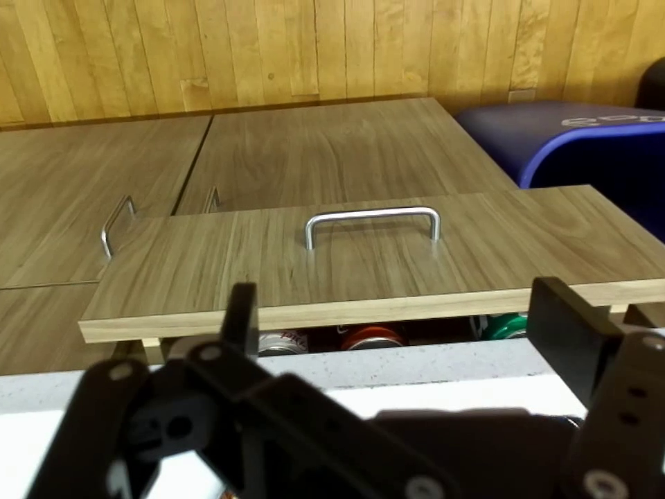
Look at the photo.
distance from camera to the green can located at <501, 325>?
=> ~0.380 m
Check: the red can located at <373, 335> nearer than 0.58 m to camera?
=> yep
Distance of the whitish can located at <284, 343> from the lens?
=> ~0.372 m
What is the distance between the blue bin located at <634, 173> and the metal handle located at <373, 213>, measured point to point?
=> ~0.589 m
Give the 3D distance separating the spot at pixel <231, 339> and the wooden drawer located at <377, 264>.
=> ~0.262 m
Checking: how far is the metal handle located at <373, 213> from my camera right now?
=> ~0.401 m
